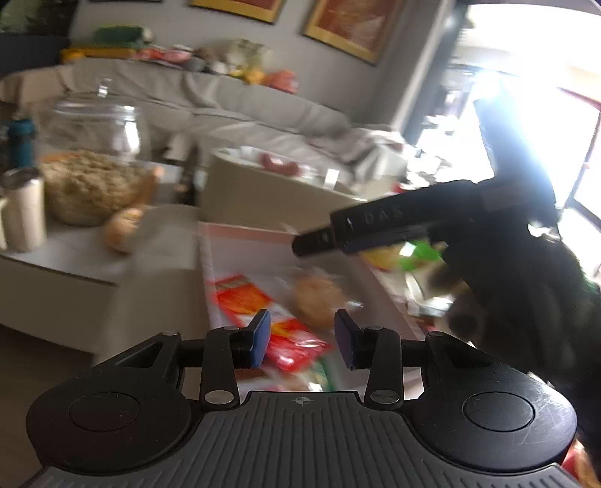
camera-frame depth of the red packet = 28 centimeters
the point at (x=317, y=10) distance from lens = 159 centimeters
